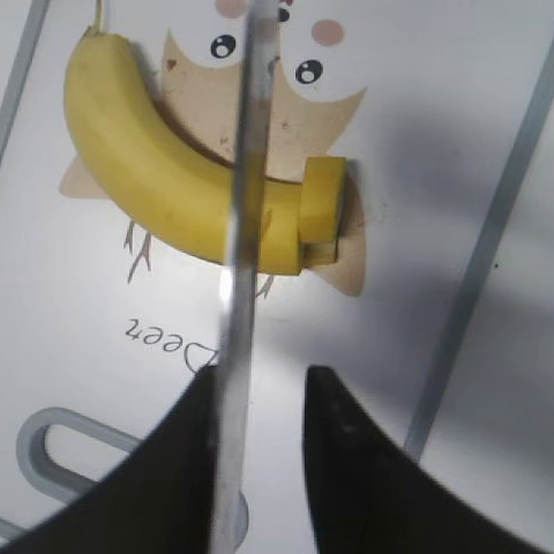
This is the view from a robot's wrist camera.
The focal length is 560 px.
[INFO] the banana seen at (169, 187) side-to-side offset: 0.036 m left
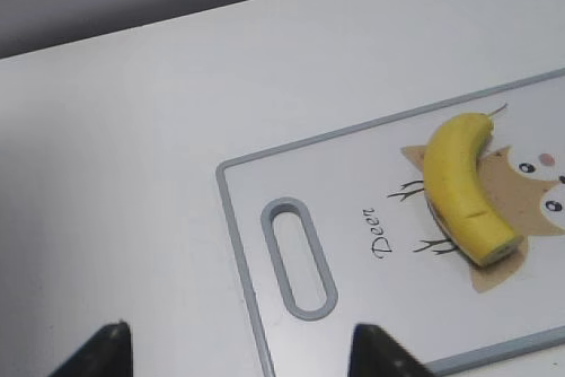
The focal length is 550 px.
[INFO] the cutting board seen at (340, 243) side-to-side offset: 0.082 m right
